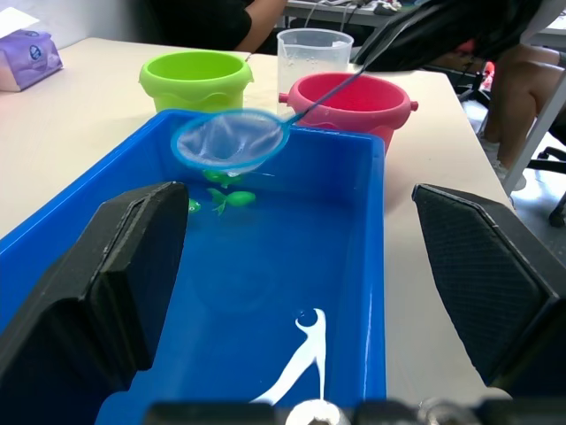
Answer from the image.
From the camera, how far is the fish at pixel [228, 197]? No need to be exact. Tell me briefly. It's about 32 centimetres away.
What distance is the point at [403, 183] from the camera at? No need to be exact. Tell me briefly. 38 centimetres or so.
I need to know which of the point at [147, 315] and the point at [454, 133] is farther from the camera. Tell me briefly. The point at [454, 133], it's more distant.
what is distance of the point at [491, 249] to the camera
No need to be exact. Tell me briefly. Around 7 centimetres.
Please determine whether the point at [92, 184] is closer to the camera than the point at [375, 249]. Return a boolean. False
How far is the point at [393, 127] from me, looking through this camera? No need to be exact. Tell me briefly. Somewhere near 32 centimetres.
how far away is the point at [147, 315] from the fish at pixel [228, 197]
No need to be exact. Tell me briefly. About 26 centimetres apart.
